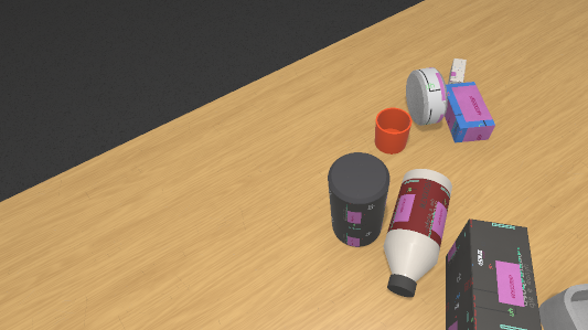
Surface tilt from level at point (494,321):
0°
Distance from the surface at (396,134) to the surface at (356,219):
16.5 centimeters
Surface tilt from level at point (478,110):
0°
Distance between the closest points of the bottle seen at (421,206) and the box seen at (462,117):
10.6 centimeters
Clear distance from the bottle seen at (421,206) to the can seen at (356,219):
0.9 centimeters
